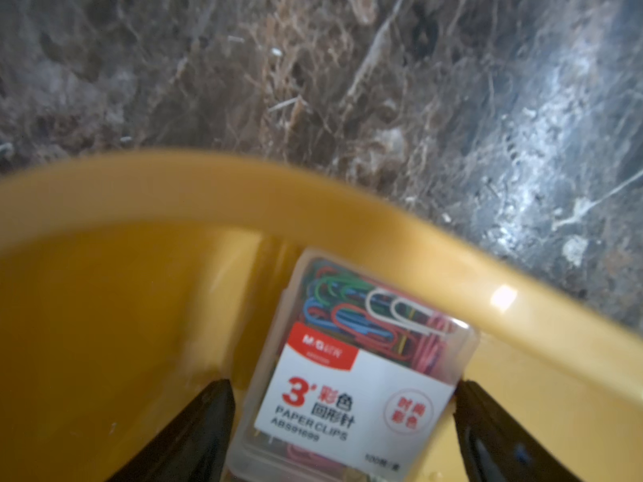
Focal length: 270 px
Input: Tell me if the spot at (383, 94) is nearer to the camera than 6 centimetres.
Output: Nope.
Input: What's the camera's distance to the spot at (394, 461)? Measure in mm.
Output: Roughly 73 millimetres.
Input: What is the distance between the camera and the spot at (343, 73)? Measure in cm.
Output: Roughly 8.0 centimetres.
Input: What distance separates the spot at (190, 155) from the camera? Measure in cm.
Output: Roughly 9.2 centimetres.
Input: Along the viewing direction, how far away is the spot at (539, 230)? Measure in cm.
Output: Roughly 8.3 centimetres.
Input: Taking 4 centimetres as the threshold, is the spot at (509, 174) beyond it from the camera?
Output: Yep.
